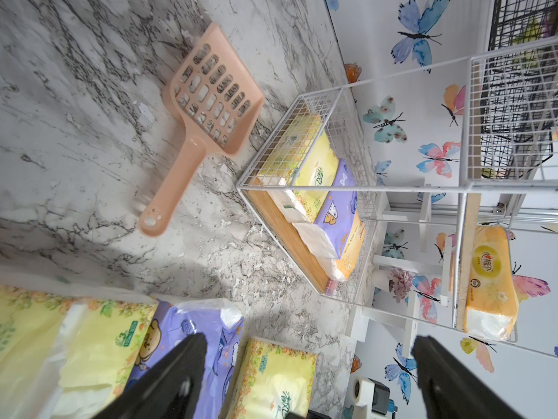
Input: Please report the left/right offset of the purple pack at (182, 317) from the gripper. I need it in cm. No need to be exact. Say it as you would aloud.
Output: left eleven centimetres
